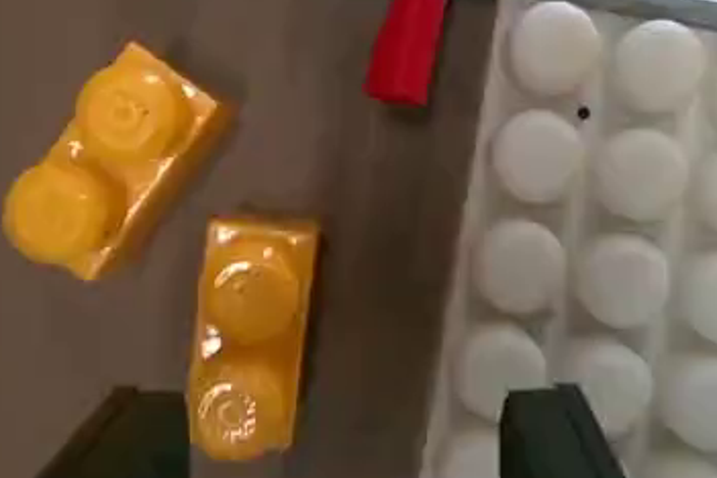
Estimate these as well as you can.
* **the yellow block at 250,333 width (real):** 3 cm.
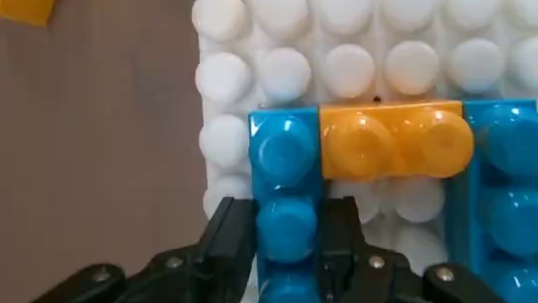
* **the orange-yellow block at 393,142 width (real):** 3 cm.
